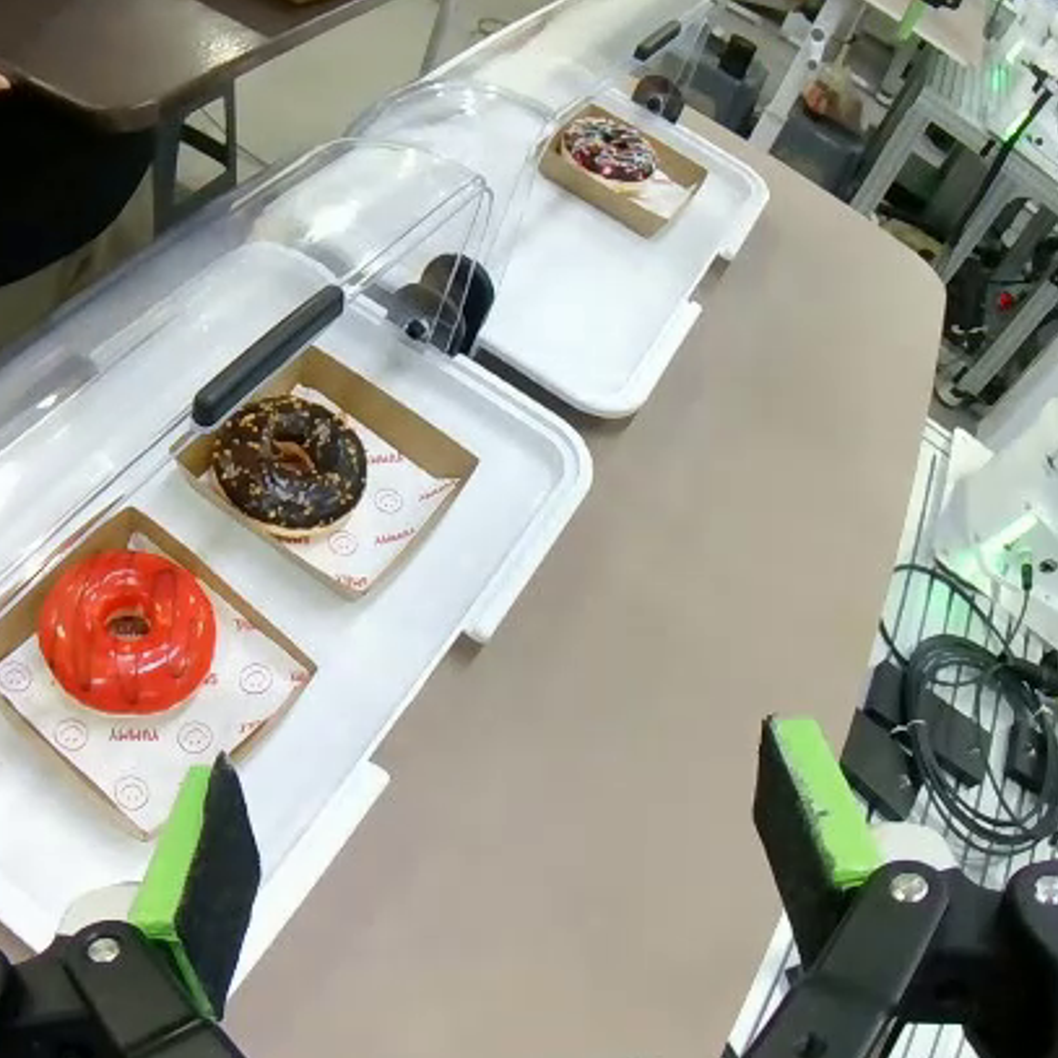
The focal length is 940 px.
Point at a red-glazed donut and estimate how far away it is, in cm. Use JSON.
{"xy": [126, 625], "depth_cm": 49.8}
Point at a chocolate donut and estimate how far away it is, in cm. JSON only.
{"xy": [289, 458], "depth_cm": 59.2}
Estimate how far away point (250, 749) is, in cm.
49.3
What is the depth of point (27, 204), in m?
0.722
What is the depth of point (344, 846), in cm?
48.9
